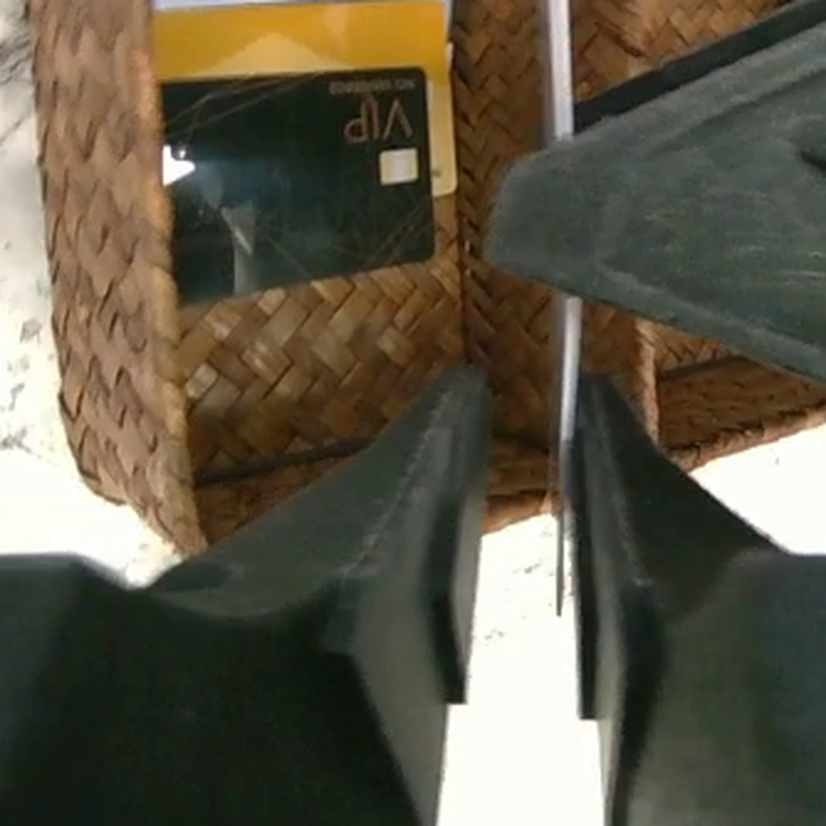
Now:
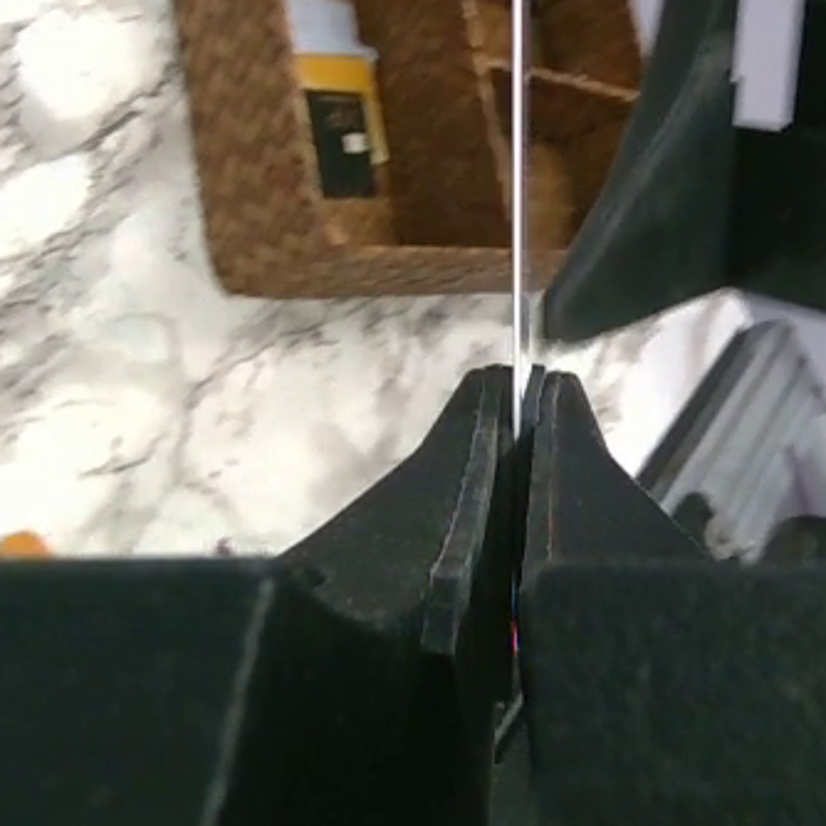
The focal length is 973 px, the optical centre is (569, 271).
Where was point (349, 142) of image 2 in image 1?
[390, 164]
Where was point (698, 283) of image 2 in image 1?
moved
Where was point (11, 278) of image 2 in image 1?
out of view
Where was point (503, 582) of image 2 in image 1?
on the gripper
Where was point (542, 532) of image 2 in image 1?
on the gripper
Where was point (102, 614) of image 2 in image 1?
on the gripper
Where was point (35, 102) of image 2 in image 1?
out of view
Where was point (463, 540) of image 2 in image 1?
on the gripper
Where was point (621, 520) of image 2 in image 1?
on the gripper
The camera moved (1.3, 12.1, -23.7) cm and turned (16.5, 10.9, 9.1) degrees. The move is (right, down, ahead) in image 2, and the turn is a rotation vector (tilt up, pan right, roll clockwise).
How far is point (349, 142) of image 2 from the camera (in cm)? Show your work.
In image 1: (390, 164)
Lens distortion: small
Without the rotation = (390, 164) rotated by (-16.5, -10.9, -9.1) degrees = (192, 496)
Shift in y = 496 − 142 = 354 px
Pixels from centre = 496 − 271 = 225 px
Depth = (focal length × move down − pixels from centre × move ahead) / shift = (973 × 12.1 − 225 × (-23.7)) / 354 = (11773.3 − (-5332.5)) / 354 = 17105.8 / 354 = 48.3 cm
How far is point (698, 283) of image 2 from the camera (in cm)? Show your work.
In image 1: it moved, so can't triangulate
Estimated depth ≈ 26.6 cm
